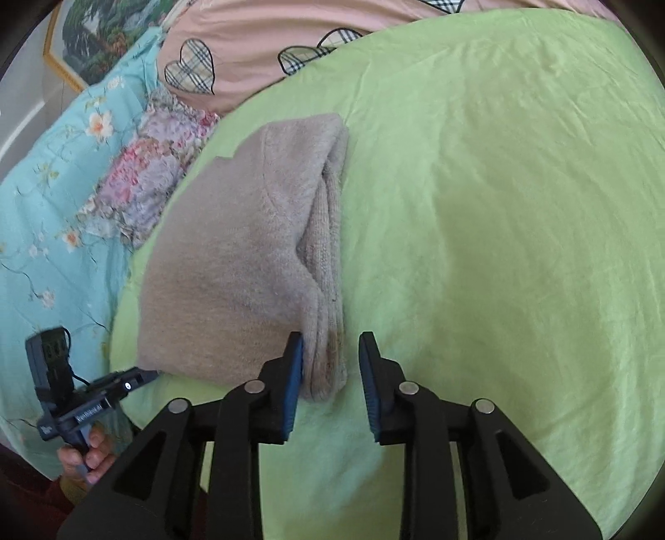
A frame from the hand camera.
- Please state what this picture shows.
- The picture shows a folded greyish-beige piece of fabric lying on a light green sheet, with the black jaws of a gripper in the foreground.
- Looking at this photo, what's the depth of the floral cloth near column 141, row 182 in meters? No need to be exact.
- ~0.50 meters
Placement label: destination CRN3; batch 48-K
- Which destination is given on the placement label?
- The destination is CRN3.
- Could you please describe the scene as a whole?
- A folded greyish-beige knit item rests on a light green sheet, with a pink fabric decorated with plaid hearts behind it and blue and pink floral fabrics to the left. The two black jaws of a gripper extend from the bottom edge, and at the lower left a hand holds another black gripper-like device. Part of a framed picture is visible in the upper left corner.
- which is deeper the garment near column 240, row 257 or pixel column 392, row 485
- The garment near column 240, row 257
